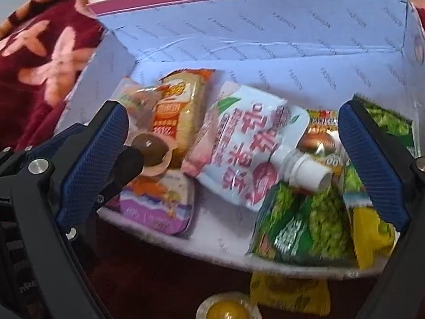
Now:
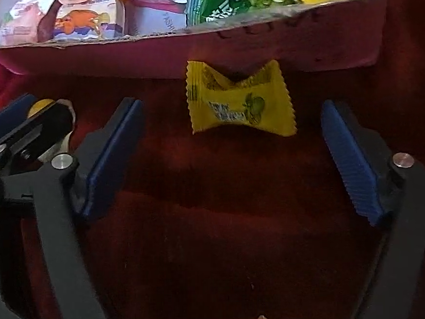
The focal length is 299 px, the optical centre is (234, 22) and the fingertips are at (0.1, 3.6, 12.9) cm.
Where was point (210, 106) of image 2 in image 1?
[268, 298]
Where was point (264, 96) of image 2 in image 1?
[310, 296]
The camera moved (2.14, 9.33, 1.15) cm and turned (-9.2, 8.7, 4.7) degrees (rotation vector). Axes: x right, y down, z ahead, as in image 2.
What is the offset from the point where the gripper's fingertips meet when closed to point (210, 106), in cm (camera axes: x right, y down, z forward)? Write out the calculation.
Same point in image 1: (268, 298)
Lens distortion: too large to triangulate
Depth ≈ 12.3 cm
Right of the camera = (x − centre x) × depth / focal length = (210 − 234) × 12.3 / 299 = -1.0 cm
Down from the camera = (y − centre y) × depth / focal length = (106 − 22) × 12.3 / 299 = 3.5 cm
From the fingertips = (right, down, depth) − fingertips = (-1.0, 3.5, 12.3) − (0.1, 3.6, 12.9) = (-1.1, -0.1, -0.6) cm
Between the fingers? yes
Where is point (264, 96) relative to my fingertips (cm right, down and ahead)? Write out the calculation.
Same point in image 1: (310, 296)
Lens distortion: too large to triangulate
Depth ≈ 11.8 cm
Right of the camera = (x − centre x) × depth / focal length = (264 − 234) × 11.8 / 299 = 1.2 cm
Down from the camera = (y − centre y) × depth / focal length = (96 − 22) × 11.8 / 299 = 2.9 cm
From the fingertips = (right, down, depth) − fingertips = (1.2, 2.9, 11.8) − (0.1, 3.6, 12.9) = (1.1, -0.7, -1.1) cm
Between the fingers? yes
